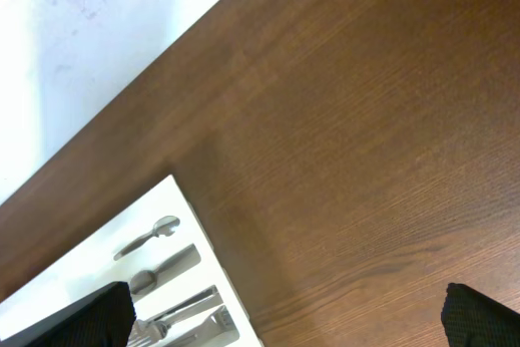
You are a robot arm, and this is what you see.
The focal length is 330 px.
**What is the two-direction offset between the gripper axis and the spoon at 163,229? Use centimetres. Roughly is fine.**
left 18 / down 19

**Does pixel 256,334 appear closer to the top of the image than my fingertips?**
no

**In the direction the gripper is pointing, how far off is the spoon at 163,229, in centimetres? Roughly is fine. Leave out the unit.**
32

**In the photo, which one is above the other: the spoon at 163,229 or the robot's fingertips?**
the spoon at 163,229

